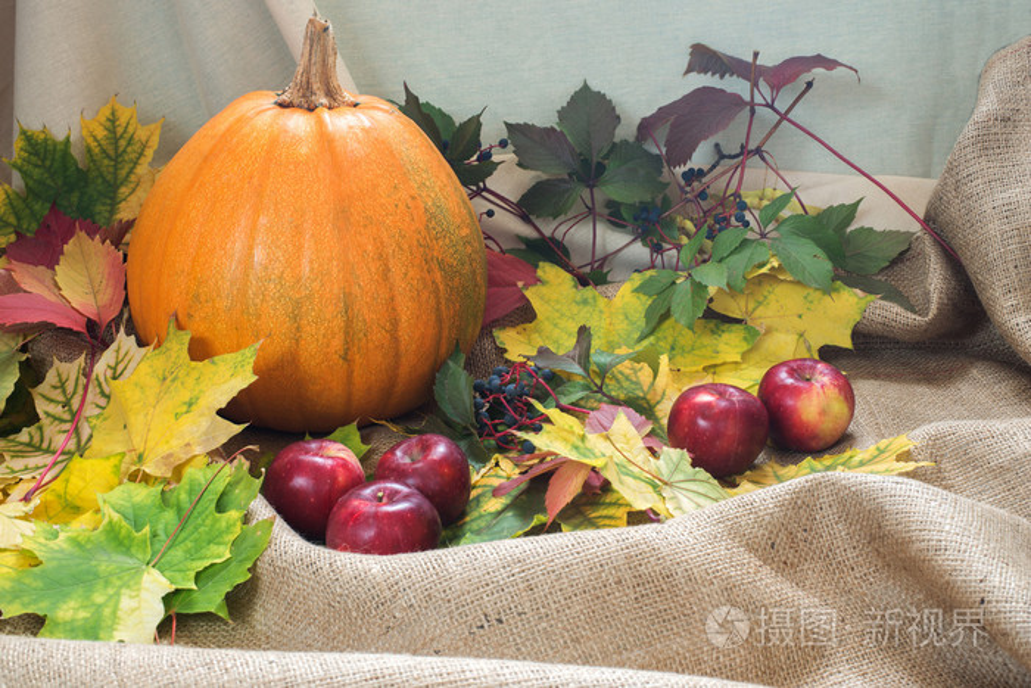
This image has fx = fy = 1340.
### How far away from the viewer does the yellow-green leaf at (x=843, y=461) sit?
83.3 centimetres.

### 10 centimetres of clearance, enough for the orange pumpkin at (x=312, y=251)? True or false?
False.

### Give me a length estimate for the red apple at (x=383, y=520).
6.3 centimetres.

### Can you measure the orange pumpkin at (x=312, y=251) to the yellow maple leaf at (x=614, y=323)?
24.0 centimetres.

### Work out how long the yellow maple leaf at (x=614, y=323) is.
18.7 centimetres.

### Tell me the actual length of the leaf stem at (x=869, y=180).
19.2 centimetres.

